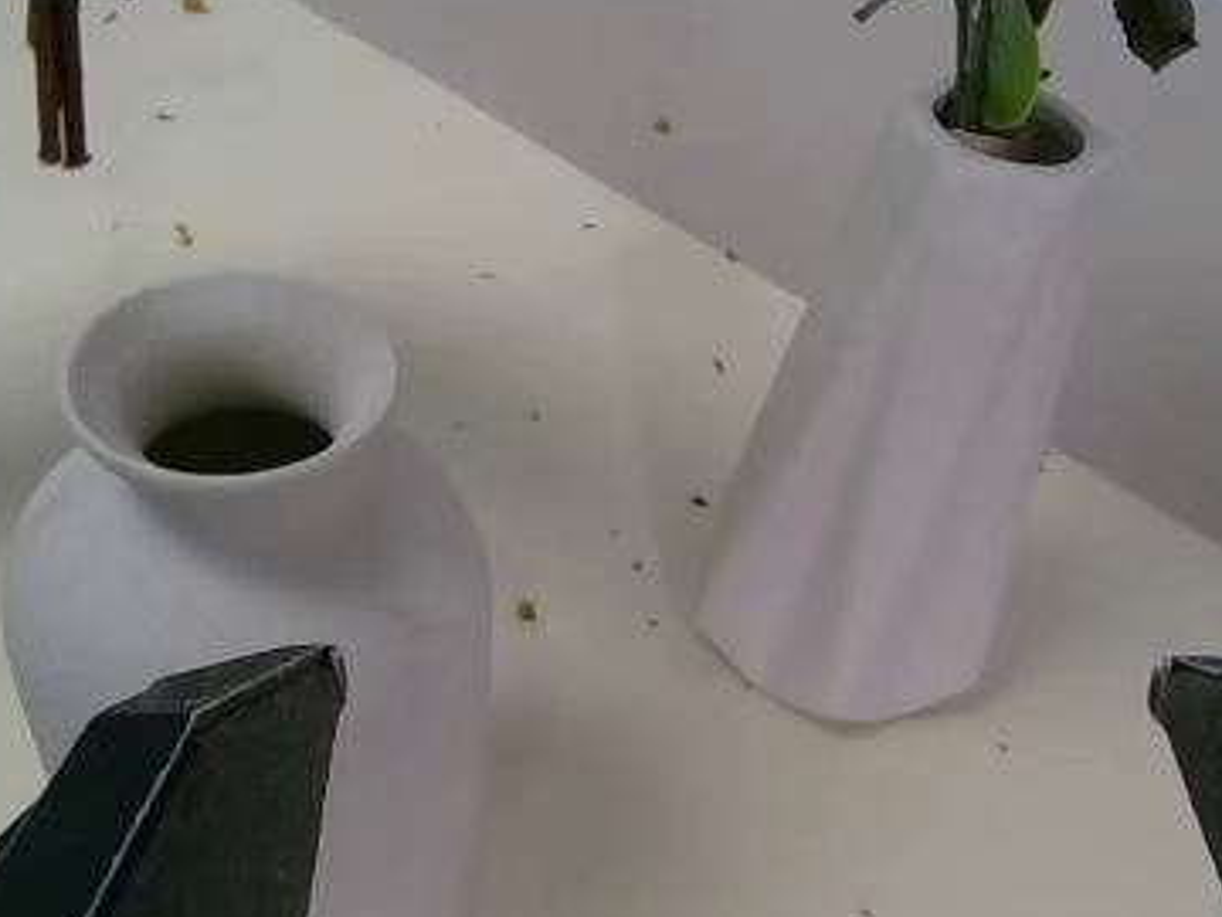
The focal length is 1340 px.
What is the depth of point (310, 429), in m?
0.21
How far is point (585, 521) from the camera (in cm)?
37.9
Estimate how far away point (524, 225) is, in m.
0.47
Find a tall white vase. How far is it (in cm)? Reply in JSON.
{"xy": [880, 487], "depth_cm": 29.8}
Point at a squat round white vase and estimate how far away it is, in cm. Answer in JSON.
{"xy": [151, 572], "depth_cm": 18.7}
